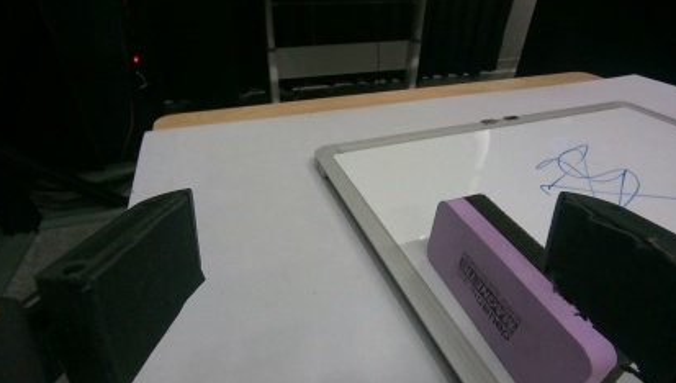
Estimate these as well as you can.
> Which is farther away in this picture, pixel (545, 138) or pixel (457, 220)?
pixel (545, 138)
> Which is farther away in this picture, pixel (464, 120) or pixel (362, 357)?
pixel (464, 120)
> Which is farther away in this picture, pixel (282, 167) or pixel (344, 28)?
pixel (344, 28)
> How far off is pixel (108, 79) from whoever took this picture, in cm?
123.6
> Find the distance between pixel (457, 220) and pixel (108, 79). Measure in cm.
141.4
